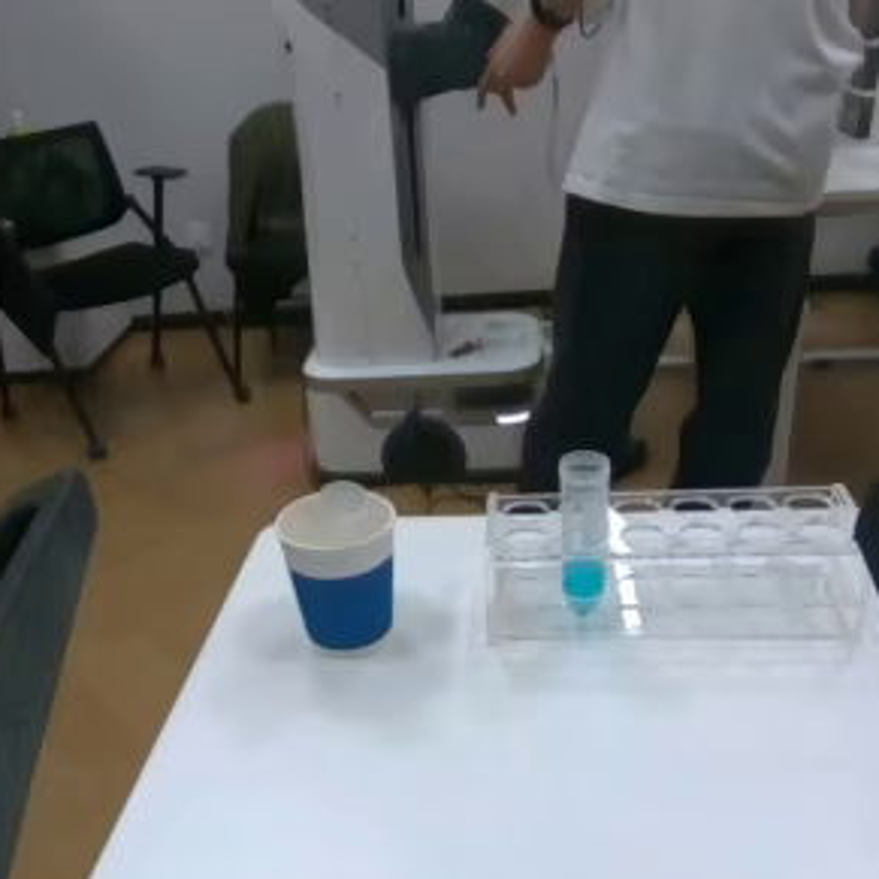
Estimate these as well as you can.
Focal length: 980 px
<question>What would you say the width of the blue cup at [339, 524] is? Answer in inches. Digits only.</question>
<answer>2.6</answer>
